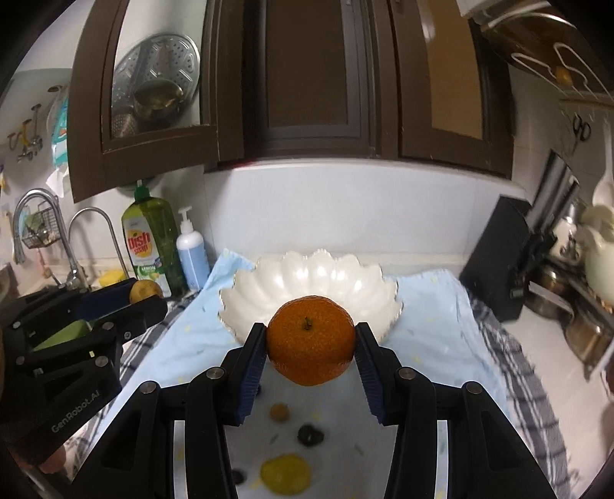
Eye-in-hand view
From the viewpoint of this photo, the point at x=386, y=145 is 17.8 inches away.
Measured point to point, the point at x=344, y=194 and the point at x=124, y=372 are 20.1 inches apart.
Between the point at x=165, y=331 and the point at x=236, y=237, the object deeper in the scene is the point at x=236, y=237.
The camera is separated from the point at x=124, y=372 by 10.4 inches.
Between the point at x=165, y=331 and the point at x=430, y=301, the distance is 19.7 inches.
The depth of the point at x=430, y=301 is 16.4 inches.
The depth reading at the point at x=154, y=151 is 11.2 inches.
